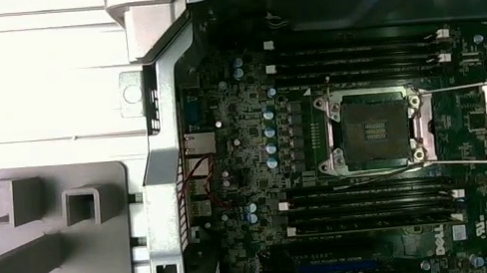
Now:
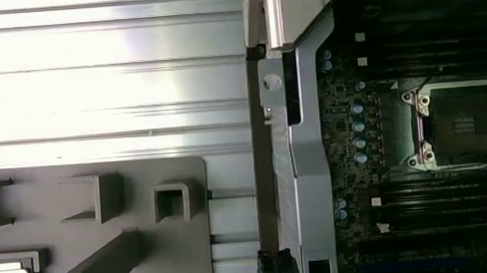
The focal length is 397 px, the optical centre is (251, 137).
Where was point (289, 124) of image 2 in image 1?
[149, 134]
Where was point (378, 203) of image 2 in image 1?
[285, 208]
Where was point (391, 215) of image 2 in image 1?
[299, 219]
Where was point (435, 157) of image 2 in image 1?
[346, 163]
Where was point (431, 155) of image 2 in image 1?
[342, 161]
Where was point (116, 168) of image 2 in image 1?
[38, 173]
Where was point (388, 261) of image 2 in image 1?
[300, 264]
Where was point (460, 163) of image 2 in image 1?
[371, 169]
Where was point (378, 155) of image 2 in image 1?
[290, 161]
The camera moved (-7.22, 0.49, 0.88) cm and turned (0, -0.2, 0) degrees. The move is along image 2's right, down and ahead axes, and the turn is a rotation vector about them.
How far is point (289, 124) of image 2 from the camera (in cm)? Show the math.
Match in image 1: (149, 134)
Lens distortion: small
With the camera's turn undone = (149, 134) rotated by (0, 0.2, 0) degrees = (150, 134)
Disparity in x = 150 - 289 = -139 px
Pixels from centre = 150 - 251 = -101 px
Depth = (focal length · move right - pixels from centre · move ahead) / disparity = (397 · (-7.22) - (-101) · 0.88) / (-139) = (-2866.34 - (-88.88)) / (-139) = -2777.46 / (-139) = 20.0 cm
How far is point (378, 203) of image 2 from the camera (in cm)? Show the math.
Match in image 1: (285, 208)
Lens distortion: small
With the camera's turn undone = (285, 208) rotated by (0, 0.2, 0) degrees = (286, 208)
Disparity in x = 286 - 378 = -92 px
Pixels from centre = 286 - 251 = 35 px
Depth = (focal length · move right - pixels from centre · move ahead) / disparity = (397 · (-7.22) - 35 · 0.88) / (-92) = (-2866.34 - 30.8) / (-92) = -2897.14 / (-92) = 31.5 cm
